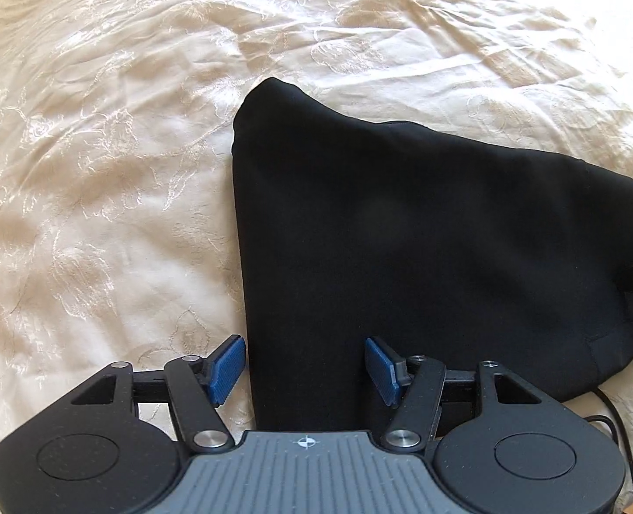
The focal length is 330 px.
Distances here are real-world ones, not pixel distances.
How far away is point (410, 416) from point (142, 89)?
0.879 ft

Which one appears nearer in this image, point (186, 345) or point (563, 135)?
point (186, 345)

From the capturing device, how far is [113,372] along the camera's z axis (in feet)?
0.261

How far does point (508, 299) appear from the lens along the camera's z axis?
0.152 metres

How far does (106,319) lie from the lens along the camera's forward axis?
15.7cm

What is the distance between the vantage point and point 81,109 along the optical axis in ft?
0.649

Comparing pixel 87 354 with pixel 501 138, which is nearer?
pixel 87 354

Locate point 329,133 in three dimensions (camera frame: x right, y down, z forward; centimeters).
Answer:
(0.7, -6.6, 16.5)

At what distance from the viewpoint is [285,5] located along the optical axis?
0.231 metres

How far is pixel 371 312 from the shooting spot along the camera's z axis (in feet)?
0.489

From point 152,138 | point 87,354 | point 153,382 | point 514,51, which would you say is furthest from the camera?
point 514,51

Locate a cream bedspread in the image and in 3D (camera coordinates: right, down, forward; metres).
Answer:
(90, 195), at (-0.154, -0.043, 0.178)

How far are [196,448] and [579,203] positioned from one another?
0.802ft

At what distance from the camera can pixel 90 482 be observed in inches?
1.44

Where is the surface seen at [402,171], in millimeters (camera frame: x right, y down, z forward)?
(46, -46, 165)

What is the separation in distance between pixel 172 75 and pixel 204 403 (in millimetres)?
237

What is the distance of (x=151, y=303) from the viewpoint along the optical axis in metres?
0.161

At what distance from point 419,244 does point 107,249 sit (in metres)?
0.182
